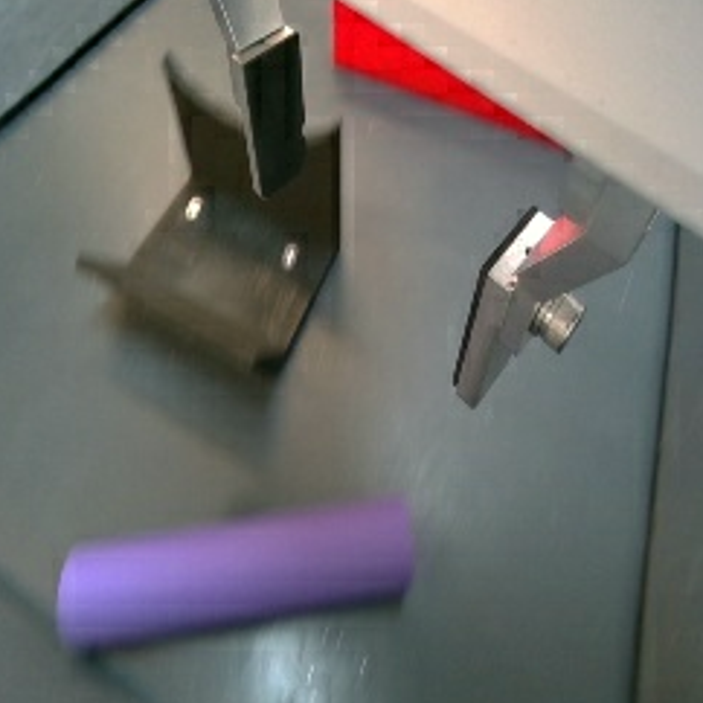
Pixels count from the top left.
The camera sees the surface at <230, 376> at a depth of 26.8 cm.
The camera sees the surface at <521, 515> at a depth of 23.6 cm.
The camera sees the surface at <291, 190> at a depth of 29.0 cm.
The camera sees the surface at <106, 207> at a depth of 32.4 cm.
